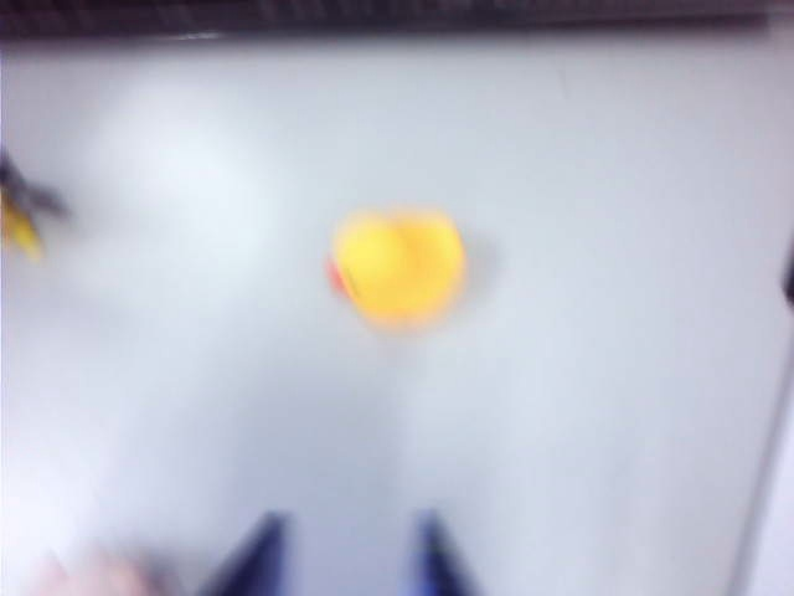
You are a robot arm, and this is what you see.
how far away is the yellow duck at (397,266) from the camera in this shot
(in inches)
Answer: 7.9
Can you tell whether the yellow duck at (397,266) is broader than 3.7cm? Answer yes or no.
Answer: Yes.
